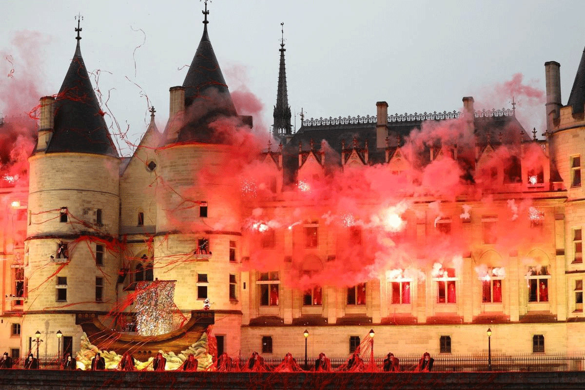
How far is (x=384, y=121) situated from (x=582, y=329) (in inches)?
757

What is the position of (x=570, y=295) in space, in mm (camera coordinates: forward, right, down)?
(66125, 16084, 5804)

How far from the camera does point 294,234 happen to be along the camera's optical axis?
7081 cm

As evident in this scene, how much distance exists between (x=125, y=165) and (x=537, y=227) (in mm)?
28125

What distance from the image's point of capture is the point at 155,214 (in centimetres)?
7375

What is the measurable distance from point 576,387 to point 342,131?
30772mm

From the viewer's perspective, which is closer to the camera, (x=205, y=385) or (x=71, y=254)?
(x=205, y=385)

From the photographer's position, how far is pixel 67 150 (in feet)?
233

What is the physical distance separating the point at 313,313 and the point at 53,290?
1599cm

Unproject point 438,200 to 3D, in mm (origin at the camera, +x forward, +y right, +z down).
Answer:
(69062, 8864, 310)

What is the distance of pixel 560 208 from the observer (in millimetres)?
67312

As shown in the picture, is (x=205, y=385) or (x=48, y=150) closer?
(x=205, y=385)

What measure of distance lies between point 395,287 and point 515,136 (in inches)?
499

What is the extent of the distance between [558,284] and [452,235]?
6914 mm

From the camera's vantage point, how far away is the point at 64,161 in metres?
71.2

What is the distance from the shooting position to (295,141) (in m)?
77.3

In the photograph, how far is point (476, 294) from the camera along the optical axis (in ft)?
223

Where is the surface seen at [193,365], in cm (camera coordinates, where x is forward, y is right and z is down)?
(5906, -511, 882)

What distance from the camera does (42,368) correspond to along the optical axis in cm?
6744

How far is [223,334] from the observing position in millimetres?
67938
